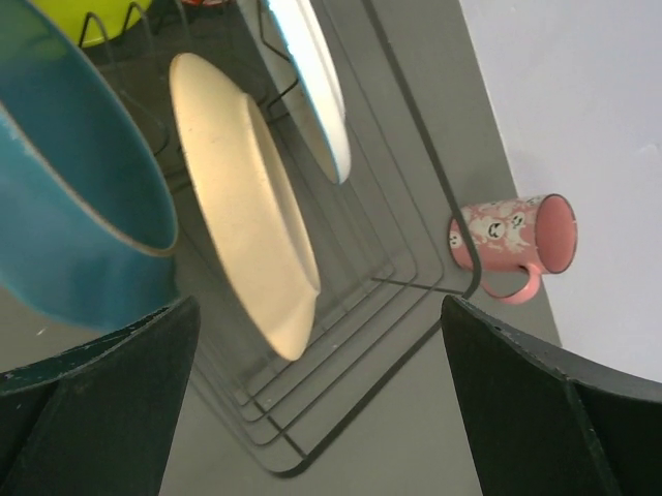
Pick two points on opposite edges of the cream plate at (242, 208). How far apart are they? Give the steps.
Actual span ≈ 17.3 cm
Edge pixels: (191, 54), (303, 352)
Span in pixels = sqrt((303 - 191)^2 + (352 - 54)^2) = 318 px
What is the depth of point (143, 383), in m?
0.102
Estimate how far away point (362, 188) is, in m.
0.436
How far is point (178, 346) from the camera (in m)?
0.126
